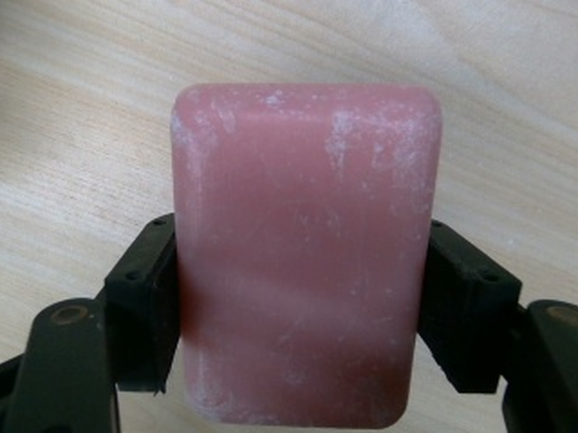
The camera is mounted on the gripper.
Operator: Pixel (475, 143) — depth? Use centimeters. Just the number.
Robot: 13.9
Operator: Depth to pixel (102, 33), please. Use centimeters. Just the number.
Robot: 13.4
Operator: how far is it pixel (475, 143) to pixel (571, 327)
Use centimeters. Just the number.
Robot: 8.6
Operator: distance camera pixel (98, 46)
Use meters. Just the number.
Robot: 0.135
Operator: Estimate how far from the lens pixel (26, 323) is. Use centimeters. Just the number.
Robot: 16.1
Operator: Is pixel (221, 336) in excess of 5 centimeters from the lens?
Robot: yes
